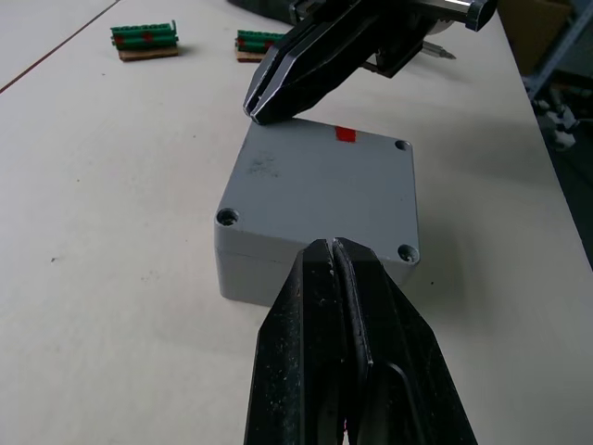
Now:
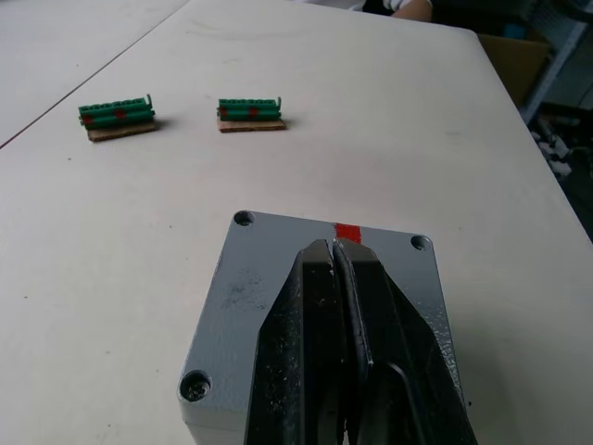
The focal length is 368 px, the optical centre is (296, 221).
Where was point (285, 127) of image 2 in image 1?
hidden
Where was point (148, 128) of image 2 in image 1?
[172, 53]
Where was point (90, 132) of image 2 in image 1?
[120, 51]
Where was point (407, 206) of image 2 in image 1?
[399, 135]
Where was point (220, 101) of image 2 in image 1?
[239, 32]
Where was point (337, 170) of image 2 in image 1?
[341, 101]
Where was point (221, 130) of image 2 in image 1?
[239, 59]
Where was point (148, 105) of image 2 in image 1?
[173, 31]
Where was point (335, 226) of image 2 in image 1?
[335, 125]
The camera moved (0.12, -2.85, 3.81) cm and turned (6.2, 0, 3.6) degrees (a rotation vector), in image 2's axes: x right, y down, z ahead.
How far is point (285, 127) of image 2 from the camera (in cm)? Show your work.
Same point in image 1: hidden, so can't triangulate
Depth by eye: about 28.5 cm
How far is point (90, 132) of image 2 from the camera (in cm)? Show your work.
Same point in image 1: (120, 51)
Lens distortion: small
With the camera's turn undone = (120, 51) rotated by (-6.2, 0, -3.6) degrees = (118, 108)
Parallax in x = 118 - 90 = 28 px
Pixels from centre = 118 - 296 = -178 px
Depth = (focal length * move right - pixels from centre * move ahead) / parallax = (368 * 0.12 - (-178) * 3.81) / 28 = (44.16 - (-678.18)) / 28 = 722.34 / 28 = 25.8 cm
